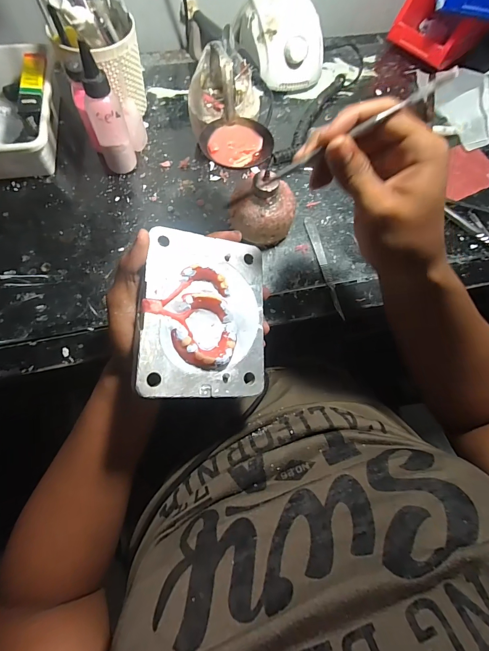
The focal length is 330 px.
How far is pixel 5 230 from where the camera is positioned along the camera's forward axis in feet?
1.228

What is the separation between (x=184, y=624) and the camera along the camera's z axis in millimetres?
221

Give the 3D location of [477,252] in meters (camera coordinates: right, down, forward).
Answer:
(0.285, -0.093, 0.411)

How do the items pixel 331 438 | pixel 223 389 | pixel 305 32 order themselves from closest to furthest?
pixel 223 389 → pixel 331 438 → pixel 305 32

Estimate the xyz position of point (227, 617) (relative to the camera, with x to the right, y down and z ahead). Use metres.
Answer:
(-0.011, 0.171, 0.217)

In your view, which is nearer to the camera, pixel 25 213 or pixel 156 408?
pixel 156 408

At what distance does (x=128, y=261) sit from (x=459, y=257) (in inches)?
15.17

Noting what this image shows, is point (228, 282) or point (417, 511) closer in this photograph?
point (417, 511)

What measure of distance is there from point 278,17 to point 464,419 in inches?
21.45

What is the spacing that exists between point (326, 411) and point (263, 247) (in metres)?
0.194

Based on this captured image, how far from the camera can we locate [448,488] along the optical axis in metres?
0.258

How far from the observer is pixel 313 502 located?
0.272 m

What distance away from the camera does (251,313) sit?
30.6 centimetres

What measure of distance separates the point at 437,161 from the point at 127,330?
26.2 cm

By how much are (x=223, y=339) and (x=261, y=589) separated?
0.549ft

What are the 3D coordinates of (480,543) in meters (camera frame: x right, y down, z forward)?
(0.139, 0.127, 0.217)

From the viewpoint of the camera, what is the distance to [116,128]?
34.8 cm

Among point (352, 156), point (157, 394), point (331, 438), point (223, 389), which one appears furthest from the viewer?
point (331, 438)

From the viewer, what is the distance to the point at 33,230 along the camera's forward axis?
37.9 centimetres

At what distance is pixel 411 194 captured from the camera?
0.226m

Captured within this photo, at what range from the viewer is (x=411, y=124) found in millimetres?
213

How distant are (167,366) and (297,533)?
5.93 inches

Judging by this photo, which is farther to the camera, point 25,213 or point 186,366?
point 25,213
